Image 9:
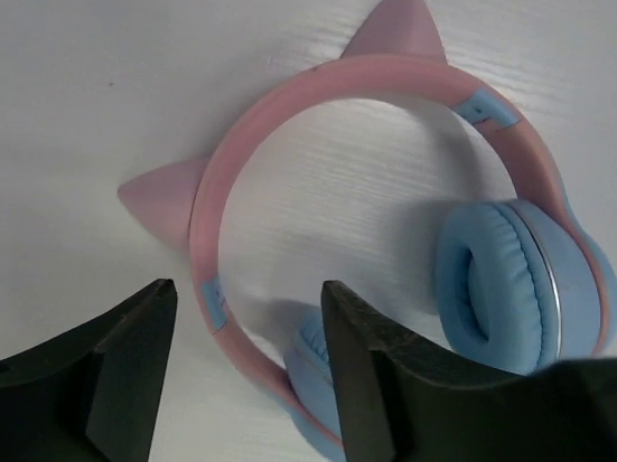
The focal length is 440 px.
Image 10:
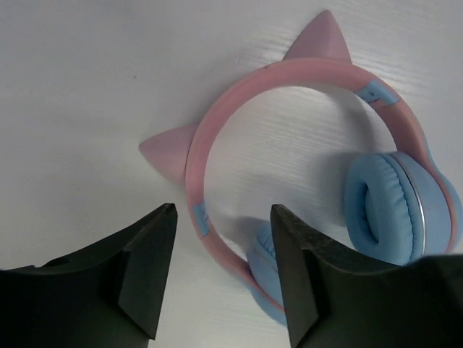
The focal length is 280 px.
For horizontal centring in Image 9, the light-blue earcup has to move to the left.
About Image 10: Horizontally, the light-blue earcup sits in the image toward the right.
